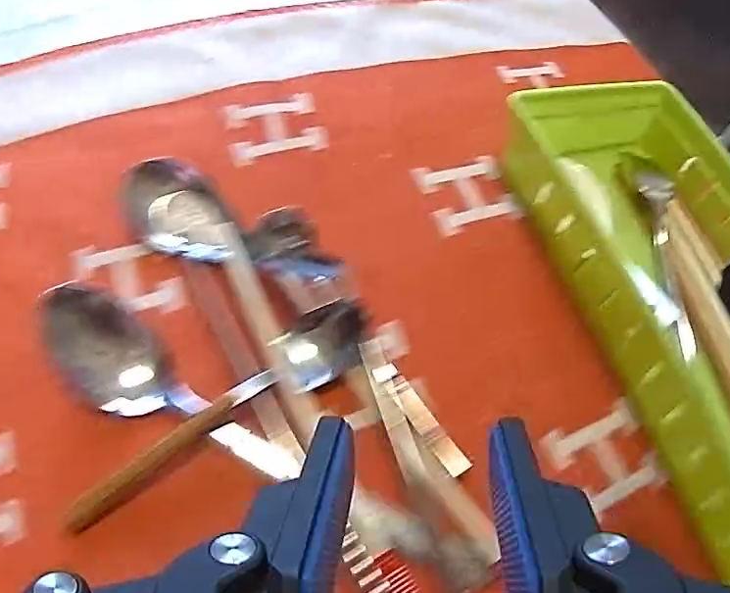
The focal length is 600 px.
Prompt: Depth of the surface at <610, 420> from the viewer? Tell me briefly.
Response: In camera coordinates, the surface at <610, 420> has a depth of 25.0 cm.

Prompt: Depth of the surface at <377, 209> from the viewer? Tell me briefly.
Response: In camera coordinates, the surface at <377, 209> has a depth of 29.4 cm.

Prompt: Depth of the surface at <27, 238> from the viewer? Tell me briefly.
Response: In camera coordinates, the surface at <27, 238> has a depth of 26.1 cm.

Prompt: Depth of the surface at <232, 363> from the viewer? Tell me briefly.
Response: In camera coordinates, the surface at <232, 363> has a depth of 24.2 cm.

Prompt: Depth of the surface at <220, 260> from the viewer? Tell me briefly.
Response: In camera coordinates, the surface at <220, 260> has a depth of 26.0 cm.

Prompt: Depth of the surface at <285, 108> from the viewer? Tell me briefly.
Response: In camera coordinates, the surface at <285, 108> has a depth of 32.1 cm.

